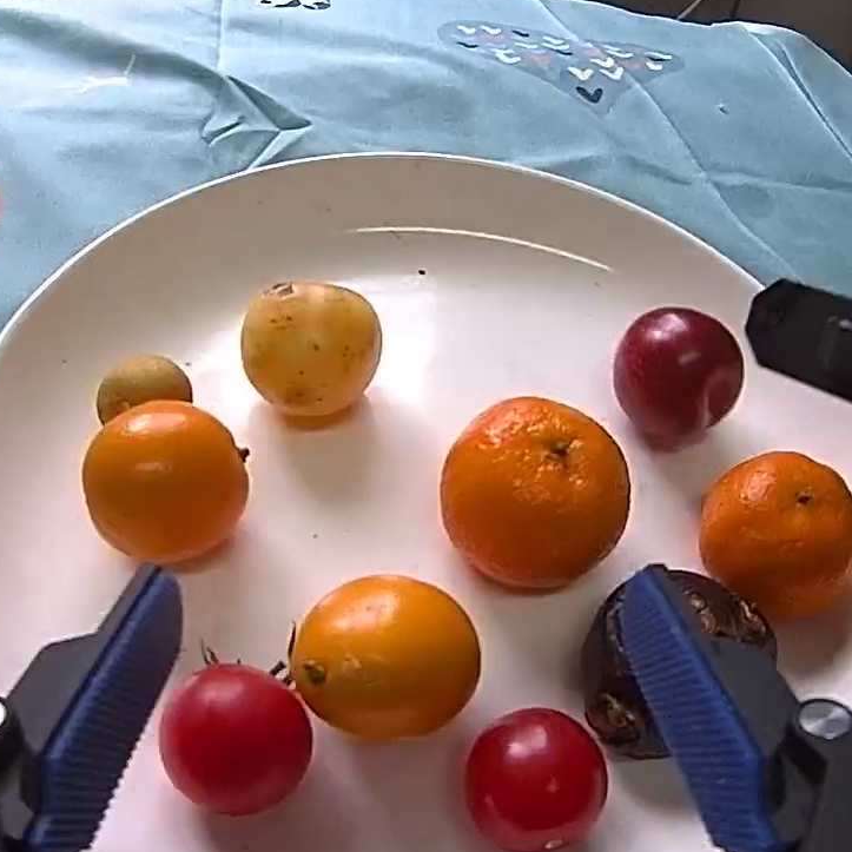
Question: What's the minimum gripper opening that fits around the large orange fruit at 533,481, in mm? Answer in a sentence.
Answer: For the large orange fruit at 533,481, the width is 43 mm.

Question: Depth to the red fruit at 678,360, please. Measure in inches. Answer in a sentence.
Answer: Looking through the camera, the red fruit at 678,360 is about 7.5 in away.

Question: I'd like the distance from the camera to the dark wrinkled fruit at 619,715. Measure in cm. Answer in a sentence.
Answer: The estimated depth of the dark wrinkled fruit at 619,715 from the camera is 13.6 cm.

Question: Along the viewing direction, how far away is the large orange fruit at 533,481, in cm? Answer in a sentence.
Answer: The large orange fruit at 533,481 lies at roughly 15.4 cm from the camera.

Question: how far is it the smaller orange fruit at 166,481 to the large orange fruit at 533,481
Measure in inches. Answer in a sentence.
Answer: The real-world distance between the smaller orange fruit at 166,481 and the large orange fruit at 533,481 is approximately 3.2 in.

